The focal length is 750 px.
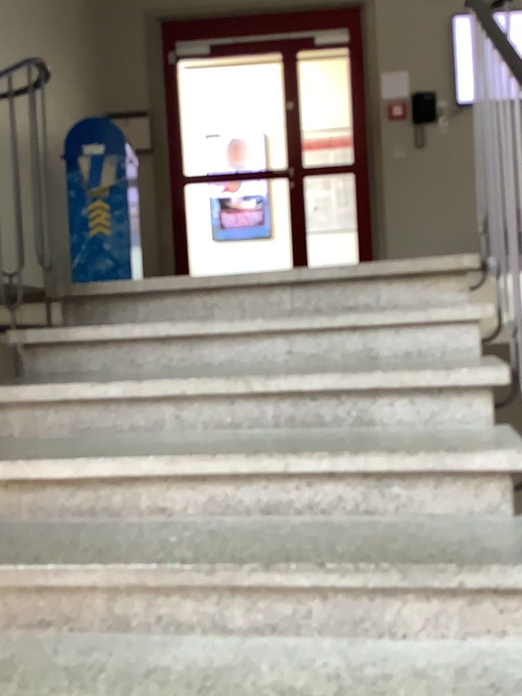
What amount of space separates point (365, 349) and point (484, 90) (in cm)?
91

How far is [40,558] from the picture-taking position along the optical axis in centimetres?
171

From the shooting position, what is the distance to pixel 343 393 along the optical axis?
7.06 ft

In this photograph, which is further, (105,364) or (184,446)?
(105,364)

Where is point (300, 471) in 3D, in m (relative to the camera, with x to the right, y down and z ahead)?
(0.10, 0.30, 1.85)

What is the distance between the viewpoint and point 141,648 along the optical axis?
1509 mm

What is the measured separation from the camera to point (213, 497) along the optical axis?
6.21 feet

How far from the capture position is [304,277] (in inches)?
106

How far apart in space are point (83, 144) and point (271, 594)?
3492mm

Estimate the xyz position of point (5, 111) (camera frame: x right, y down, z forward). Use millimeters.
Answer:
(-1214, -1119, 3518)

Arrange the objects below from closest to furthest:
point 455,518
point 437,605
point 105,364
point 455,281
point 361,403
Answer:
point 437,605 → point 455,518 → point 361,403 → point 105,364 → point 455,281

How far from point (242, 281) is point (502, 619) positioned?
4.88 feet

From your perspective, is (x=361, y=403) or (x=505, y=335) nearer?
(x=505, y=335)

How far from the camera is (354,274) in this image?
8.84ft

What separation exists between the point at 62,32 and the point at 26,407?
340 cm

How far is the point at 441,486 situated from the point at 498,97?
4.04ft

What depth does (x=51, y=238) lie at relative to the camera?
3.08 m

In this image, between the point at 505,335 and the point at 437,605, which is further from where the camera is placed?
the point at 505,335

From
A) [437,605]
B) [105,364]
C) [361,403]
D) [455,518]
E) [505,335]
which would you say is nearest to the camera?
[437,605]

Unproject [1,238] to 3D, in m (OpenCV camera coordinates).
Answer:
(-1.19, -0.50, 3.42)

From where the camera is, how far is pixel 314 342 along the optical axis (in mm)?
2390

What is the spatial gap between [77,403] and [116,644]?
0.87 metres

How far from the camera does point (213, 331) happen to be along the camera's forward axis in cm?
247
